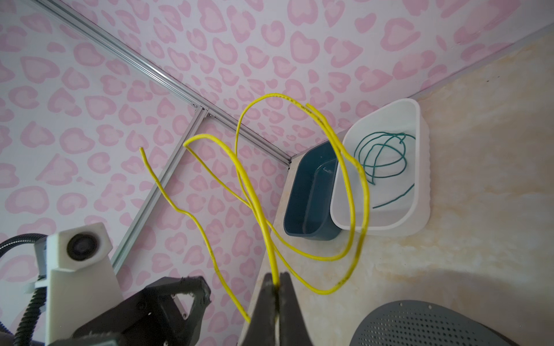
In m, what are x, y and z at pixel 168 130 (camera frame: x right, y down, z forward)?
(-0.371, -0.140, 0.668)

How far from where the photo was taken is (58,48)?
56.0 cm

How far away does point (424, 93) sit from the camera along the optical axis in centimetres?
42.3

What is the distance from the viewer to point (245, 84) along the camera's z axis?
1.991ft

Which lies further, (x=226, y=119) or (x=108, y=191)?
(x=226, y=119)

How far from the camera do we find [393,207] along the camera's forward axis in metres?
0.356

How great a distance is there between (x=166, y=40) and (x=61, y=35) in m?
0.311

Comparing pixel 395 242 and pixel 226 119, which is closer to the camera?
pixel 395 242

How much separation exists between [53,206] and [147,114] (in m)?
0.335

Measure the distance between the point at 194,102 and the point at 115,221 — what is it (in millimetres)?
433

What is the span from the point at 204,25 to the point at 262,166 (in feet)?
1.597

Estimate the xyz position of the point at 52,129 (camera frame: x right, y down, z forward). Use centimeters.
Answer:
(-60.6, -11.6, 52.5)

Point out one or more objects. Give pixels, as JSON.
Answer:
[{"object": "yellow cable", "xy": [258, 216]}]

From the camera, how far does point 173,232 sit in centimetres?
62.4

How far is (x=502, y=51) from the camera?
1.083ft

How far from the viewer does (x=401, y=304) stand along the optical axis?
23.1 centimetres

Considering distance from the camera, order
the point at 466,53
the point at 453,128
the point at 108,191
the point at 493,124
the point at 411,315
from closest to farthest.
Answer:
1. the point at 411,315
2. the point at 493,124
3. the point at 453,128
4. the point at 466,53
5. the point at 108,191

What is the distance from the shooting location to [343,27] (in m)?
0.395
